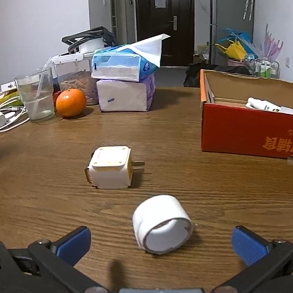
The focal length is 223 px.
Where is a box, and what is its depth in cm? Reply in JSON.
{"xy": [282, 135], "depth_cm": 26.4}
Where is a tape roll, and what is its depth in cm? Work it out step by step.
Position in the image: (162, 228)
Opposite edges: (135, 236), (186, 212)
Size in pixels = √((186 - 135)² + (236 - 212)²) = 56 px
Real size ≈ 4.3 cm
Depth = focal length × real size / size in pixels = 223 × 4.3 / 56 = 17.1 cm
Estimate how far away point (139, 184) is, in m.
0.25
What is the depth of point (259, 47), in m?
2.13
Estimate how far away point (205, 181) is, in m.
0.25
